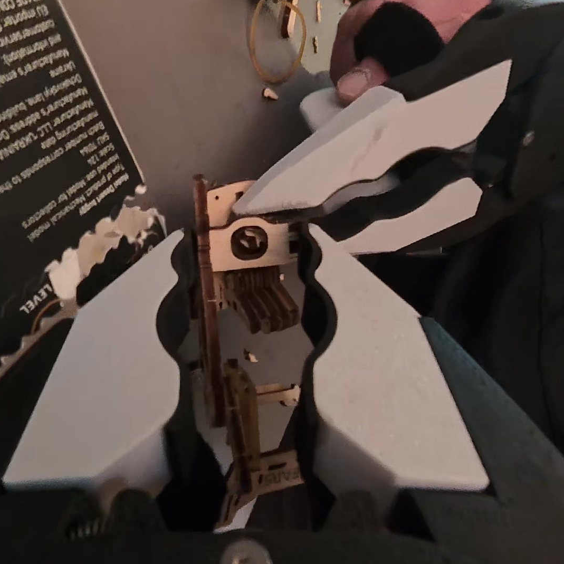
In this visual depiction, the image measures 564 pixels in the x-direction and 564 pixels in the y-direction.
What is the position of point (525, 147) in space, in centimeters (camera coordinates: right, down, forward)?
(9.2, -5.2, 17.1)

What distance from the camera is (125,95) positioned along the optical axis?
14.3 centimetres

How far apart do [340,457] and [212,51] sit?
0.173 metres

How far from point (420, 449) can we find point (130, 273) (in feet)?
0.247

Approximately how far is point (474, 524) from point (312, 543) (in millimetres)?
23

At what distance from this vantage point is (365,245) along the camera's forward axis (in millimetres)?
168

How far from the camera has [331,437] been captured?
0.230 ft

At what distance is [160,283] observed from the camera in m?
0.101

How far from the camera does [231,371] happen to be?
5.41 inches

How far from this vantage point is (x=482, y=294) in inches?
13.09

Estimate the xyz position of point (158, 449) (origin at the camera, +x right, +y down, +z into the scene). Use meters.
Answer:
(-0.020, 0.027, 0.067)

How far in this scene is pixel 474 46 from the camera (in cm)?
13.5

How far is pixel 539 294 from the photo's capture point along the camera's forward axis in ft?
1.003

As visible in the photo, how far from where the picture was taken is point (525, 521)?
6.1 centimetres

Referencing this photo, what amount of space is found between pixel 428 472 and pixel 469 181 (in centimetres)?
13.8

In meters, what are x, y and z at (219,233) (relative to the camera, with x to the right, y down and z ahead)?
(-0.021, -0.016, 0.135)
